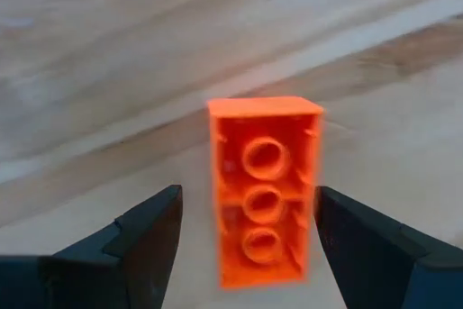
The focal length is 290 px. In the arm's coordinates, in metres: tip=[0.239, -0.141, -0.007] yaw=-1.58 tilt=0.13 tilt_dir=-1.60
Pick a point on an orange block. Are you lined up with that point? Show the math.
Orange block: pixel (264, 199)
Spot straight below the gripper: (253, 200)
Error right in the image ≈ 0.002 m
Error up in the image ≈ 0.006 m
Image right, in the arm's axes = (cos(yaw), sin(yaw)) = (cos(-1.58), sin(-1.58)) = (-0.009, -1.000)
Image up, in the arm's axes = (-sin(yaw), cos(yaw)) = (1.000, -0.009)
Move = error right × image right + error up × image up = 0.002 × (-0.009, -1.000) + 0.006 × (1.000, -0.009) = (0.006, -0.002) m
New position = tip + move = (0.239, -0.141) + (0.006, -0.002) = (0.245, -0.143) m
Distance to move = √(0.006² + (-0.002)²) = 0.006 m
Lined up (within 0.02 m)? 0.006 < 0.02, so yes
